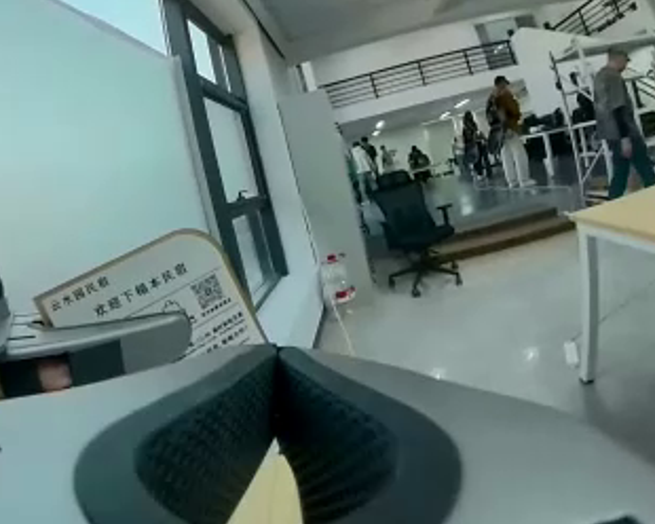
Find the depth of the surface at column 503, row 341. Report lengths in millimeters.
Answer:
about 1769 mm
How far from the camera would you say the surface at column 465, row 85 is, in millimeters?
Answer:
about 3979 mm
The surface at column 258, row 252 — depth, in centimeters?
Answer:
about 250.3 cm
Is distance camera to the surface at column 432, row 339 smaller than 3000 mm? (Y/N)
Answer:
Y
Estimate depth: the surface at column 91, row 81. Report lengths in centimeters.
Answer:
about 86.8 cm
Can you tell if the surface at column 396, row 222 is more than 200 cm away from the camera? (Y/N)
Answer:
Y
